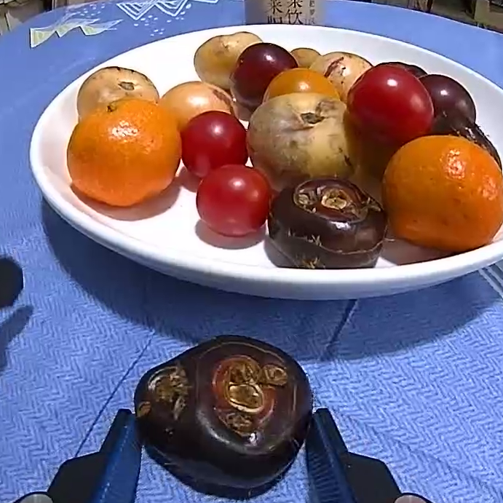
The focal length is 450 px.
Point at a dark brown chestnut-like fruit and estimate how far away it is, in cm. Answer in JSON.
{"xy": [224, 413], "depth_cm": 10.9}
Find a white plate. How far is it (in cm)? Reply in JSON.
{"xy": [200, 262], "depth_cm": 12.4}
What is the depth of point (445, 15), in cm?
91.1
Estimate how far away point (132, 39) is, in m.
0.377
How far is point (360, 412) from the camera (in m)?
0.131
